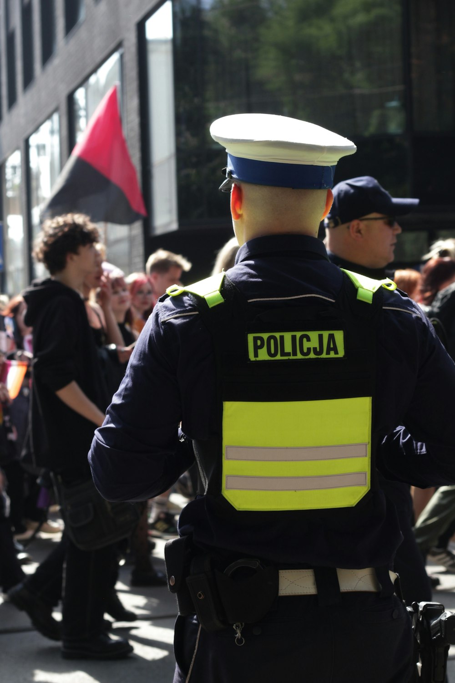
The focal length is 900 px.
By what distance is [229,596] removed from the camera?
1846 mm

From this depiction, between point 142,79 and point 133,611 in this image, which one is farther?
point 142,79

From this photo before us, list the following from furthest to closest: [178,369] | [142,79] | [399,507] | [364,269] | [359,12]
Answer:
[142,79] → [359,12] → [364,269] → [399,507] → [178,369]

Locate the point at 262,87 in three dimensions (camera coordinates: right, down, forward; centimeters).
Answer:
(55, -405, 1439)

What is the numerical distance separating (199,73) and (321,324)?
13.8m

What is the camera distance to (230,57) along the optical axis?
47.9 ft

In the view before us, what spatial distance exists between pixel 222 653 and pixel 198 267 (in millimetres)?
14910

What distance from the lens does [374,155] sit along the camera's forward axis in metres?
13.8

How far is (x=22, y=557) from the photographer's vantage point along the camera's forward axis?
606 centimetres

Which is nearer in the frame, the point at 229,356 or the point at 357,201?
the point at 229,356

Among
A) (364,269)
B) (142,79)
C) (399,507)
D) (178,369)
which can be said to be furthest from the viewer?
(142,79)

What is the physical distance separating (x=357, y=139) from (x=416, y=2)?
7.15 ft

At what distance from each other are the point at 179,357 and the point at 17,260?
2985cm

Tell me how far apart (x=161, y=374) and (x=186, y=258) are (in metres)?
14.8

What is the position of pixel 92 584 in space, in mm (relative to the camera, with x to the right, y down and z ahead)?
(-643, 1159, 4305)

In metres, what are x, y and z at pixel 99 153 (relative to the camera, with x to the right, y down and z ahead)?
(-1.29, -1.88, 9.07)

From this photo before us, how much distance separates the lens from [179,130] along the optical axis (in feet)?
50.5

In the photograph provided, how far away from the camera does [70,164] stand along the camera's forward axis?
8961mm

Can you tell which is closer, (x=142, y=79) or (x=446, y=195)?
(x=446, y=195)

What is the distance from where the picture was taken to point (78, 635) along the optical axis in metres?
4.36

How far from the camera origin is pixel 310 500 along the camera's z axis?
74.3 inches

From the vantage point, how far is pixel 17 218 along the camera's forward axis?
102 feet

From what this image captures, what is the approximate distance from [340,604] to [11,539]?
348 cm
